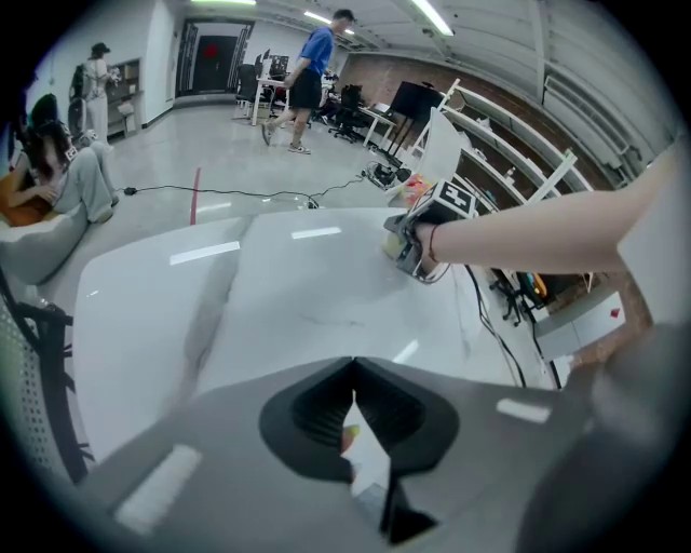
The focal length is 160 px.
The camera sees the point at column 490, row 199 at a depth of 1.8 m.
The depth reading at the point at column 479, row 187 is 2.1 m.
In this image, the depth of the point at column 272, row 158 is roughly 1.3 m.
